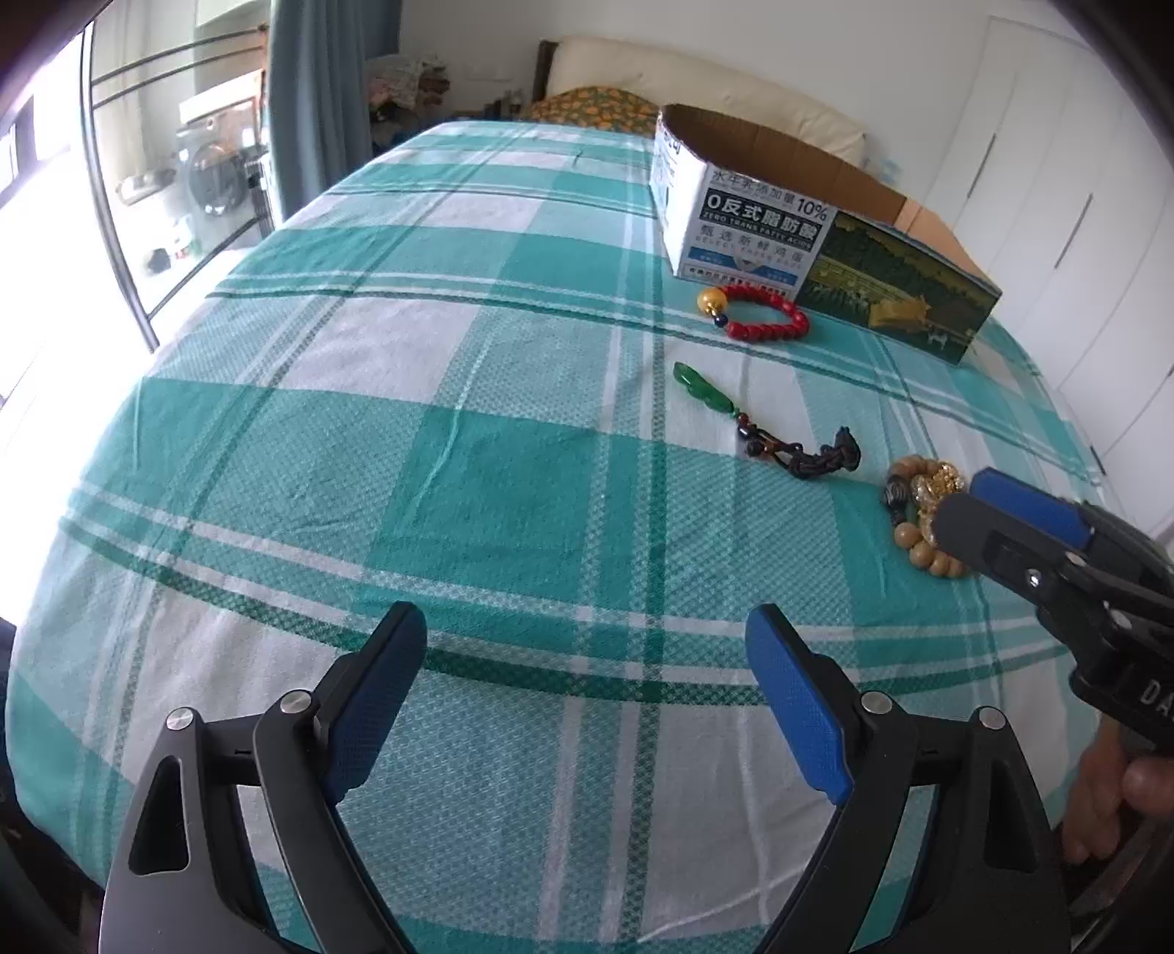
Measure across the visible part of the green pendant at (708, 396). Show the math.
True size ≈ 3.4 cm
Opposite edges: (673, 366), (731, 416)
Size in the image = √((731 - 673)² + (416 - 366)²) = 77 px
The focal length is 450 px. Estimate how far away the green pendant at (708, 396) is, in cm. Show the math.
Distance = focal length × true size / size in the image = 450 × 3.4 / 77 = 19.9 cm
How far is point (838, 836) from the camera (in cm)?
4.0
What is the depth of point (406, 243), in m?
0.249
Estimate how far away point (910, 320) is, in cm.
25.8
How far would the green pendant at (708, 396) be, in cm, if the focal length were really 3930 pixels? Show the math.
Distance = focal length × true size / size in the image = 3930 × 3.4 / 77 = 173.5 cm
